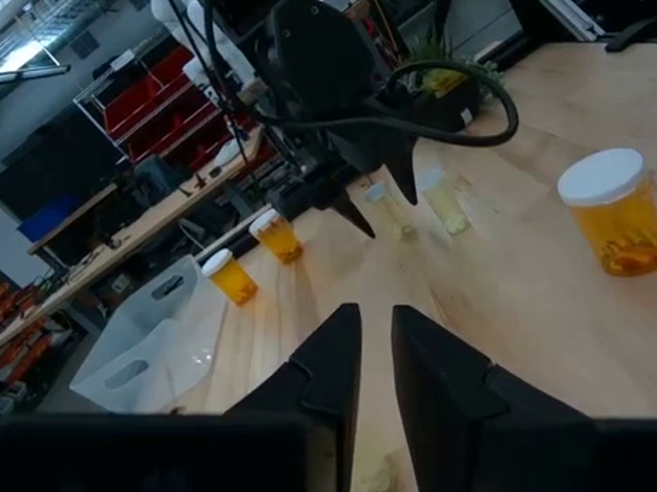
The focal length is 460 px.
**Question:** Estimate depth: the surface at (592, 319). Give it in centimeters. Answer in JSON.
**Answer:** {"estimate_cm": 26.4}

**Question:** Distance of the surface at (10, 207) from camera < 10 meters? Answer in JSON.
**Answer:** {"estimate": true}

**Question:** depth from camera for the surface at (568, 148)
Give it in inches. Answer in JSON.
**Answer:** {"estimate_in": 16.7}

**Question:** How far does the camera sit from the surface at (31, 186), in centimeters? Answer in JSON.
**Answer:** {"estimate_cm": 443.0}

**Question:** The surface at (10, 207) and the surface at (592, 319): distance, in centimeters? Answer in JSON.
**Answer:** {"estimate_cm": 526.0}

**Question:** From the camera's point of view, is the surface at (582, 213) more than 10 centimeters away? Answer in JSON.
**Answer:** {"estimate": true}

